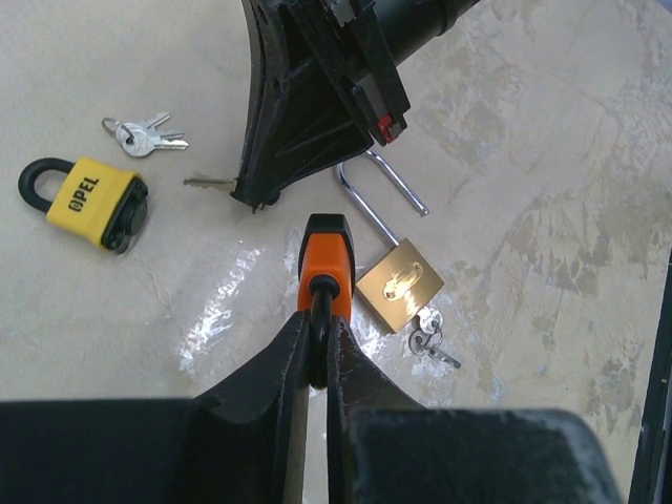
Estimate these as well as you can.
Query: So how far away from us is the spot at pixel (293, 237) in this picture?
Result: 29.1 cm.
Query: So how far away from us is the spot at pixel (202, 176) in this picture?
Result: 28.2 cm.
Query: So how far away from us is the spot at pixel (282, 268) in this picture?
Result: 28.3 cm.
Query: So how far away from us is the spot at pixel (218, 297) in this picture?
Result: 26.5 cm.
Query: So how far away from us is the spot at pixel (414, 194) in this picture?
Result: 32.6 cm.
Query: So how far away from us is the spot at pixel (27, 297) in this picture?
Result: 23.3 cm.
